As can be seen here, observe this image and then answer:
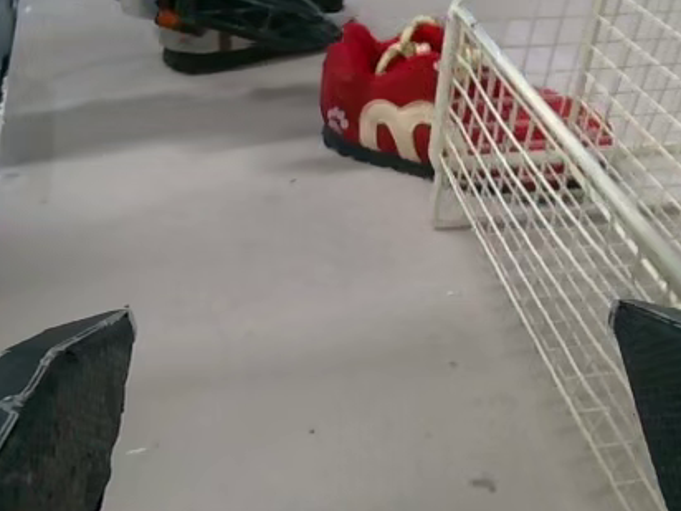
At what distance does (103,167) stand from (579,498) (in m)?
0.281

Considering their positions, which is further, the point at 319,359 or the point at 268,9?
the point at 268,9

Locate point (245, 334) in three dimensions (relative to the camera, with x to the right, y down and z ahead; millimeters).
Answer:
(-38, 32, 257)

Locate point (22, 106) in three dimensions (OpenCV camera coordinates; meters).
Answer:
(-0.204, -0.095, 0.405)

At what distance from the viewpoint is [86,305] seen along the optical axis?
270 mm

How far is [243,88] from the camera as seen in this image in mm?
419

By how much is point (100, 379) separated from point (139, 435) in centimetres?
14.7

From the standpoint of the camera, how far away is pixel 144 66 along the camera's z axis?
0.447 meters

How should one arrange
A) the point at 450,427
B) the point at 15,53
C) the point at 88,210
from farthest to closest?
1. the point at 15,53
2. the point at 88,210
3. the point at 450,427

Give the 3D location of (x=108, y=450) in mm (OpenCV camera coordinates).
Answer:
(-32, 27, 88)

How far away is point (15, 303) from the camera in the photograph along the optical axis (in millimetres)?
270

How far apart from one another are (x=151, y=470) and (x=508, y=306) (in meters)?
0.154

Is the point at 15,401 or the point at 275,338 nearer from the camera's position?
the point at 15,401

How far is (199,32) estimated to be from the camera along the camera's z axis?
0.370 m

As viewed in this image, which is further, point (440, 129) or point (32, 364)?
point (440, 129)

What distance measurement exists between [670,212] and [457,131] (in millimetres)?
115

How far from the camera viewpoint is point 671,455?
86 mm

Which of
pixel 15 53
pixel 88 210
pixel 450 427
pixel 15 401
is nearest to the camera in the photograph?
pixel 15 401

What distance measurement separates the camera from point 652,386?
0.091m

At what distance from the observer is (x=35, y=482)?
6.6 centimetres

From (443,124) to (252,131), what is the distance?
0.442 feet

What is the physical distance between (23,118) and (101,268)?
0.166 m

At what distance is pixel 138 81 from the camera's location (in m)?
0.429
